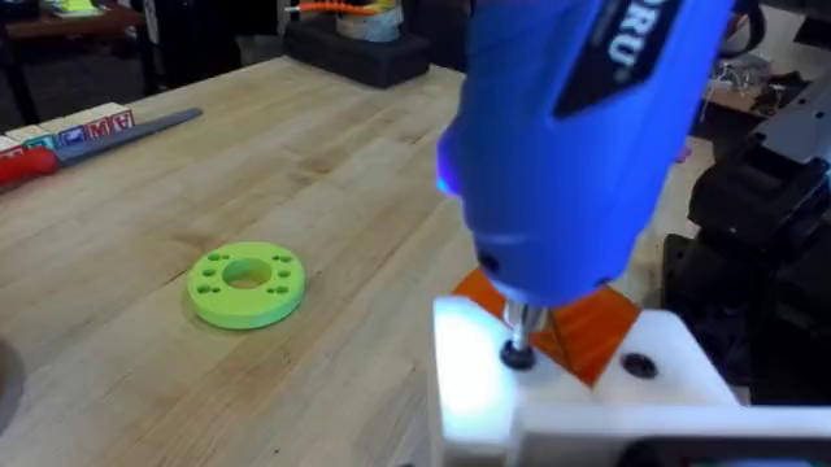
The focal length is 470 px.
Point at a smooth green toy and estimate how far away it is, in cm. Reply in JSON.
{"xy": [247, 278], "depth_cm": 39.8}
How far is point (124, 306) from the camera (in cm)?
36.2
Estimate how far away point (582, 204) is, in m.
0.085
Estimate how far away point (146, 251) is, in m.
0.416
